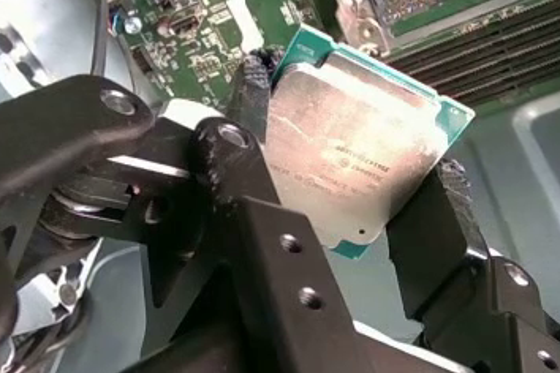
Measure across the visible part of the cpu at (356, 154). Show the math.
Actual size ≈ 4.0 cm
Endpoints: (267, 106), (416, 187)
Apparent size = sqrt((416 - 267)^2 + (187 - 106)^2) = 170 px
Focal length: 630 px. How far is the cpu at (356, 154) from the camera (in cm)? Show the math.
Distance from the camera = focal length * actual size / apparent size = 630 * 4.0 / 170 = 14.8 cm
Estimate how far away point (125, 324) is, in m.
0.309
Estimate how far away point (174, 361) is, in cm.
7.2
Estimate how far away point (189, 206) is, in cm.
11.4
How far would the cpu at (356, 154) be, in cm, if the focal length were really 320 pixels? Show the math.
Distance from the camera = focal length * actual size / apparent size = 320 * 4.0 / 170 = 7.5 cm
